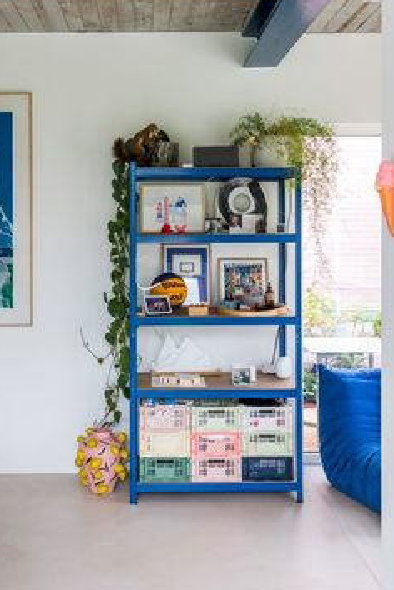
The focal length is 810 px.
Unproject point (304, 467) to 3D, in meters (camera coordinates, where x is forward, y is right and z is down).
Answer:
(5.10, 0.65, 1.03)

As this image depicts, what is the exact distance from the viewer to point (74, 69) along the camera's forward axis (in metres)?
4.63

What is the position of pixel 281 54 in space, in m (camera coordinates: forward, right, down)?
(4.36, 0.46, -1.32)

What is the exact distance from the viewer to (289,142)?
460 cm

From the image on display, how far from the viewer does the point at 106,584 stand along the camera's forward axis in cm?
348

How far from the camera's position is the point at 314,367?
533cm

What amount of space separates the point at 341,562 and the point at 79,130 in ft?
8.78

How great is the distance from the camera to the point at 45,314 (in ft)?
15.7

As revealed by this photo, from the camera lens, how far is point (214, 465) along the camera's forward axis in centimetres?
446

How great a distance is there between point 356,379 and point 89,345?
153 cm

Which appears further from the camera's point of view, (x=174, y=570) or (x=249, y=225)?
(x=249, y=225)

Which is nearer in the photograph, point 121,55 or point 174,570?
point 174,570

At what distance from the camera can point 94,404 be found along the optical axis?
191 inches

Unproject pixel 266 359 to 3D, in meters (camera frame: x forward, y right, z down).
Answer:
(4.87, 0.41, 0.37)

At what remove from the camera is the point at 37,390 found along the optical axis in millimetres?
4814

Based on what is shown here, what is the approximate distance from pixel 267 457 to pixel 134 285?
1159mm

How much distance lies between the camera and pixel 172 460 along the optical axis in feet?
14.6

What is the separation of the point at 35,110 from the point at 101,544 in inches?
94.3

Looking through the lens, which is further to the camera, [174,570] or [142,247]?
[142,247]

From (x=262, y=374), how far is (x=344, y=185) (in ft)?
4.23

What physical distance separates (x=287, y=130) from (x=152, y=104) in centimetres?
81
